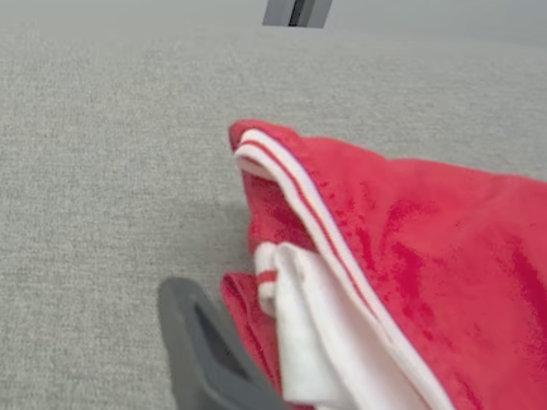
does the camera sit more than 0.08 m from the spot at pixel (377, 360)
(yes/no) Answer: yes
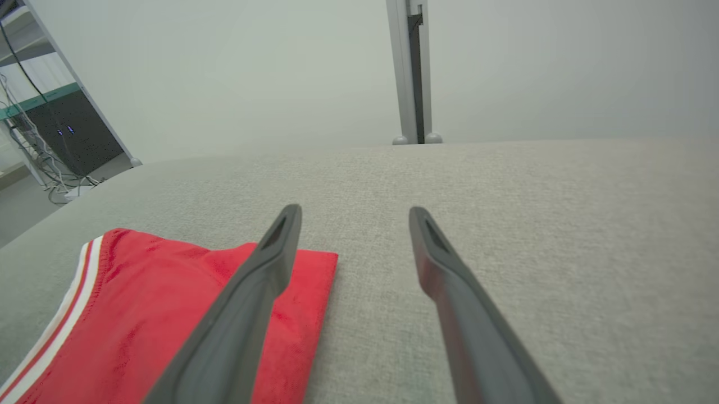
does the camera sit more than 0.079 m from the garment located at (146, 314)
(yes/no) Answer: yes
